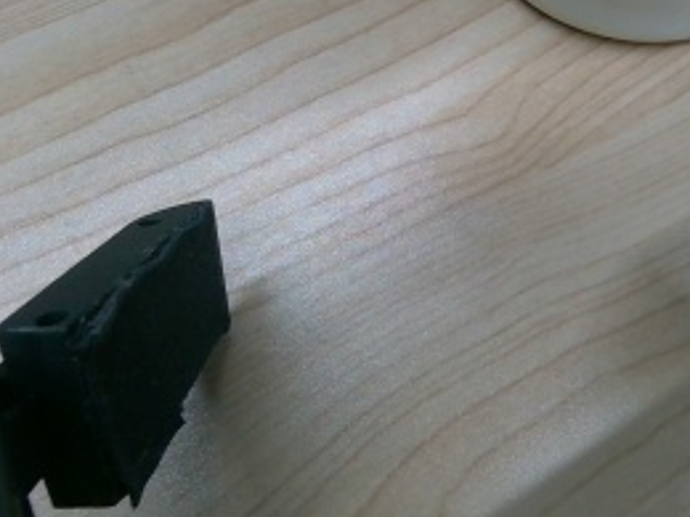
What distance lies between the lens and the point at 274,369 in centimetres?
9.7

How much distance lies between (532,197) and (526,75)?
2.9 centimetres

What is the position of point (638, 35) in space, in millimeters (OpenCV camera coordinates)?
(60, -46, 110)

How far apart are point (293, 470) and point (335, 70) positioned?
0.078 metres

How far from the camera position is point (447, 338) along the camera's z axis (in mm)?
95

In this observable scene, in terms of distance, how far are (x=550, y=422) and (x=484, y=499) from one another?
1.6cm

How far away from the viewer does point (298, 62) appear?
4.79 inches

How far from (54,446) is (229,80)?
81mm

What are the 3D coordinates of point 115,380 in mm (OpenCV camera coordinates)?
(-24, 13, 65)

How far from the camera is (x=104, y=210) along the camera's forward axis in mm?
113

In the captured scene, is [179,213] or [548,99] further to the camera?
[548,99]

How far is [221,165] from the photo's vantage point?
0.373 ft

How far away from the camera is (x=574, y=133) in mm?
107

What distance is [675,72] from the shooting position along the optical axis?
0.361 ft

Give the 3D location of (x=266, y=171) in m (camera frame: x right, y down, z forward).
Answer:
(-0.014, -0.017, 0.112)

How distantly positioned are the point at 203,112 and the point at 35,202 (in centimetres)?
3.5

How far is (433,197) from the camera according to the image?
0.106 metres

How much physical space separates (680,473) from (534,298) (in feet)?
0.114

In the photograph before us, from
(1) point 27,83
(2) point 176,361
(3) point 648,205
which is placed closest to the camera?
(2) point 176,361

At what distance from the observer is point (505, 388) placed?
3.57 inches

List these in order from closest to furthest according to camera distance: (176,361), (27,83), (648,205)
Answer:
(176,361) → (648,205) → (27,83)

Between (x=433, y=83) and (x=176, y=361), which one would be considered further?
(x=433, y=83)
